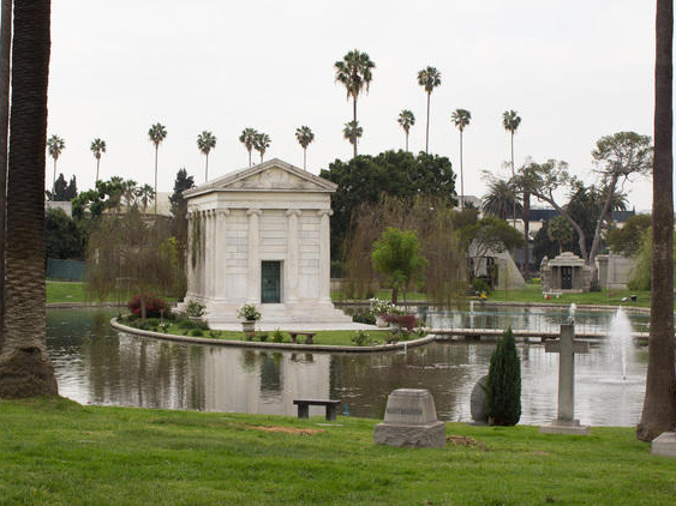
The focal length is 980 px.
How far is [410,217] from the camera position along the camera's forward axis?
233 ft

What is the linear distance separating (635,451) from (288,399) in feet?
39.8

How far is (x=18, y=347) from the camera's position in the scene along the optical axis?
17.0 m

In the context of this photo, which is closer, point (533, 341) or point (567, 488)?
point (567, 488)

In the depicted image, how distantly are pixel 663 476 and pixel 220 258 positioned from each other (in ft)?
140

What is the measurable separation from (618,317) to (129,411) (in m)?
36.8

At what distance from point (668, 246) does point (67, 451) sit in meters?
10.5

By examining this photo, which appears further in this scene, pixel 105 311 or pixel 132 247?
pixel 105 311

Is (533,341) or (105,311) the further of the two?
(105,311)

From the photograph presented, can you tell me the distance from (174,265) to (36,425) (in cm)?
4649

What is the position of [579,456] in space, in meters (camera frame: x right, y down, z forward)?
(3.47, 2.93, 14.15)

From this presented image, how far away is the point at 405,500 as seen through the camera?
9835mm

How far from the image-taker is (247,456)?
1203 cm

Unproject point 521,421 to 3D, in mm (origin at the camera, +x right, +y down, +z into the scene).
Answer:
(4180, 3839, 22399)

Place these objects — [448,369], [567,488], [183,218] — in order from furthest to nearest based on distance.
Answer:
1. [183,218]
2. [448,369]
3. [567,488]

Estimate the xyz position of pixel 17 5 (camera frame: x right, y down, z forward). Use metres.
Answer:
(-5.65, -4.37, 17.35)

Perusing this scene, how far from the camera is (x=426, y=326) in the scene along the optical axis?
51617 millimetres

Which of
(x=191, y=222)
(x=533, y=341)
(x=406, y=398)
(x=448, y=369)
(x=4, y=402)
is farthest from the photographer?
(x=191, y=222)

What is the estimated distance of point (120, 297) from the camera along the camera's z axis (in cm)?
5421

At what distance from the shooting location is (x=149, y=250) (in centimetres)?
5343

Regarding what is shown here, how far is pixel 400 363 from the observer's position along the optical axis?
35.1 m

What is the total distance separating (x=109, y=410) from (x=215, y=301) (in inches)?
1365

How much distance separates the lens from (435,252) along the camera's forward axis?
62.9 metres
